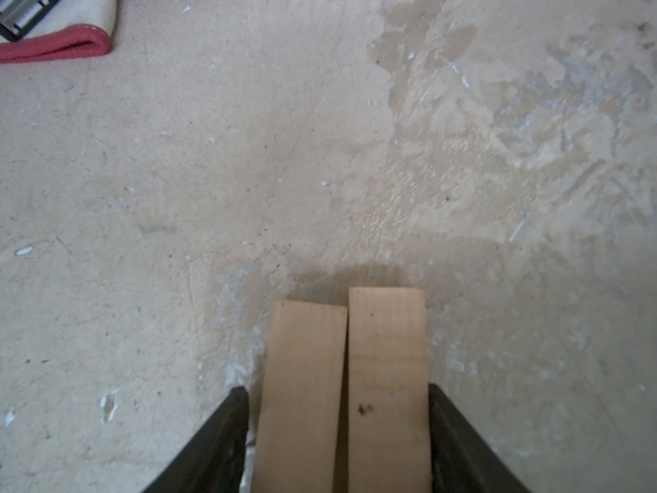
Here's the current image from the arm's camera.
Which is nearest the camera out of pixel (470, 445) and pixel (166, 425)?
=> pixel (470, 445)
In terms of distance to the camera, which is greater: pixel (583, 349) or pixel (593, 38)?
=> pixel (593, 38)
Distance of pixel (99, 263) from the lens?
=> approximately 114 millimetres
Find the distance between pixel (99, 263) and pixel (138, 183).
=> approximately 34 millimetres
